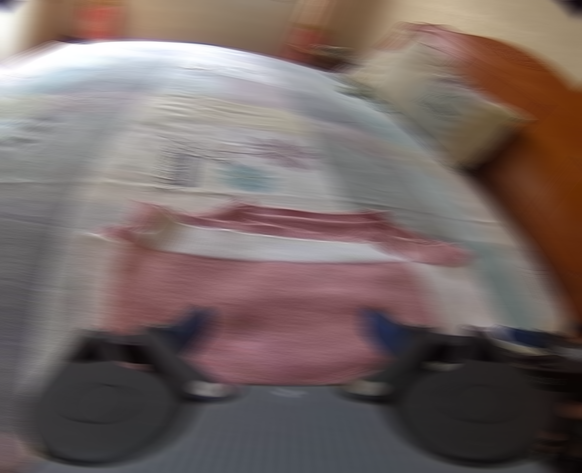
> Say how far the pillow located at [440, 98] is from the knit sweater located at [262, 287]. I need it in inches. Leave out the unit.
39
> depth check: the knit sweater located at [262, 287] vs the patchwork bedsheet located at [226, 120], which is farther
patchwork bedsheet
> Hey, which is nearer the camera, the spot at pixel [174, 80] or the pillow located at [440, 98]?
spot at pixel [174, 80]
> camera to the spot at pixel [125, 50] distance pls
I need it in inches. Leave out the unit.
29
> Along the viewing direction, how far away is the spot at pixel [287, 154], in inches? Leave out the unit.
17
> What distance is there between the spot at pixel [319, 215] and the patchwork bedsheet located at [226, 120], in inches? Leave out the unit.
11
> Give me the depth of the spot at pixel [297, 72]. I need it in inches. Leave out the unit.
41
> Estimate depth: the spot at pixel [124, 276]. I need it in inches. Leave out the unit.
7
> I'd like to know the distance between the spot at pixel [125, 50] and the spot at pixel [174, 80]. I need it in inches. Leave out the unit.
22
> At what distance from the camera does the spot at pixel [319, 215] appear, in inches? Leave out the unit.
13
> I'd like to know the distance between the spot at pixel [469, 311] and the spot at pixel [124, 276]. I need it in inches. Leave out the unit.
15
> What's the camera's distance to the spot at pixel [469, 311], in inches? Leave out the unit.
12
